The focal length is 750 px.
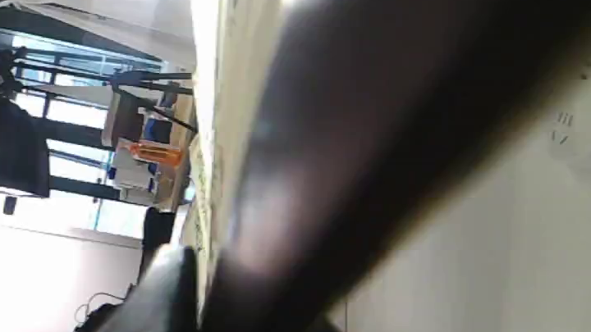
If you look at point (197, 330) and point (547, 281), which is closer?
point (197, 330)

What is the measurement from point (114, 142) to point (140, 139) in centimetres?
13.1

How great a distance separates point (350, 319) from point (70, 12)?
236.6cm

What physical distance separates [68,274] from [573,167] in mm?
3764

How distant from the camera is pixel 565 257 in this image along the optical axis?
1.864 feet

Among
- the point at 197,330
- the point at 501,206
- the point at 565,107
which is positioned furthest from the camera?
the point at 501,206

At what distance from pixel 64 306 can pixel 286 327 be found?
4.121 meters

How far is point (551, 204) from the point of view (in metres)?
0.594

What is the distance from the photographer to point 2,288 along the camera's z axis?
3.937m

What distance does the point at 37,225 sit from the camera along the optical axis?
4081mm

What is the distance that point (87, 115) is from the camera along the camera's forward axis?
425.4 centimetres

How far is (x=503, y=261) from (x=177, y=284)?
57.7 cm

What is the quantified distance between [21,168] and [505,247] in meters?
3.383

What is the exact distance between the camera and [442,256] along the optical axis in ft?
2.448

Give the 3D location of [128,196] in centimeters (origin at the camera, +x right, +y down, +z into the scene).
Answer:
(-82.3, 15.2, 364.2)

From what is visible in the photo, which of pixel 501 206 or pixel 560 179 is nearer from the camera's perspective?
pixel 560 179

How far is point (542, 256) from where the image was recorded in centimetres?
59.3

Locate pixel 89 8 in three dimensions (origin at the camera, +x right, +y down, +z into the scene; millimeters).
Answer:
(-787, -604, 2786)

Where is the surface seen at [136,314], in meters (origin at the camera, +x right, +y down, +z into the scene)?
(-0.020, 0.018, 0.092)

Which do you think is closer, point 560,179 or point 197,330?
point 197,330

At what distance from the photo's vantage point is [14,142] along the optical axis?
3667mm

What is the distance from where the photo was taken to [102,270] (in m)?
4.031

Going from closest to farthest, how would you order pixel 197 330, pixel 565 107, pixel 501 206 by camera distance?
pixel 197 330
pixel 565 107
pixel 501 206
